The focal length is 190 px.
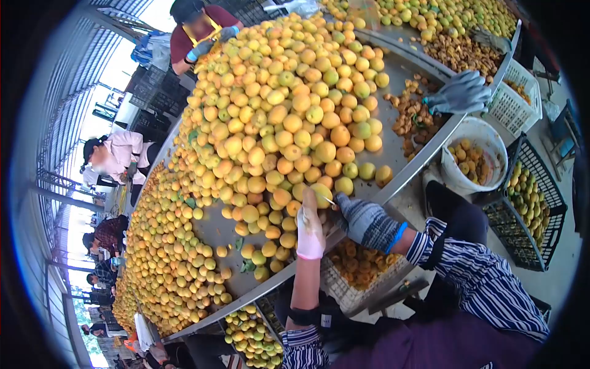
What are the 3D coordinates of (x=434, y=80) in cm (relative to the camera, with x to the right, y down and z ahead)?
(40.3, -32.8, 38.6)

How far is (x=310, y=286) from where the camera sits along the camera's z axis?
0.327 m

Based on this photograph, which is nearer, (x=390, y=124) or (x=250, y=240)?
(x=390, y=124)

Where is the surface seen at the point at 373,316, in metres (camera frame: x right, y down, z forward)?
(0.326, 0.559, 0.653)

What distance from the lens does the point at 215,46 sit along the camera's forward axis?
87.2 centimetres

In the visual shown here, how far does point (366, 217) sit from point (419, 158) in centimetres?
19.6

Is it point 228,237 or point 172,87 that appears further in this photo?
point 172,87

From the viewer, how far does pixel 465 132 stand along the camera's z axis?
52.0 centimetres

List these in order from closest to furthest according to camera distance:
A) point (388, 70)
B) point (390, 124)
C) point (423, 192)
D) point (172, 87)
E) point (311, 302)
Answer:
point (311, 302)
point (390, 124)
point (388, 70)
point (423, 192)
point (172, 87)

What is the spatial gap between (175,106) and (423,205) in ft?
8.814

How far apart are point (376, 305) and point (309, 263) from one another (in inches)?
22.65

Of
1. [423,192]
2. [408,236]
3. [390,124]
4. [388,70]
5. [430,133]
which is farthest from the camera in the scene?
[423,192]

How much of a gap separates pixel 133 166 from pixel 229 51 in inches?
50.98

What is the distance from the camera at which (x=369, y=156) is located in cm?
48.0

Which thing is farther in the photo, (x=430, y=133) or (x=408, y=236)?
(x=430, y=133)

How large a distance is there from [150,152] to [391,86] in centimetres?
162.8

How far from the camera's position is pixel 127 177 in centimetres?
103.3

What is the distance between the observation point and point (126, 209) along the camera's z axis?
271.8 cm

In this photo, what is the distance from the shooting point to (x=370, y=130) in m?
0.416

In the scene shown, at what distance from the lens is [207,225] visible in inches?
26.81

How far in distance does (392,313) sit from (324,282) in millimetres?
397

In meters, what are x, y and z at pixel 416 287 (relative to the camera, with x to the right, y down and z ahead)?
(0.498, 0.415, 0.616)

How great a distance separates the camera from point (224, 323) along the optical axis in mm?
710
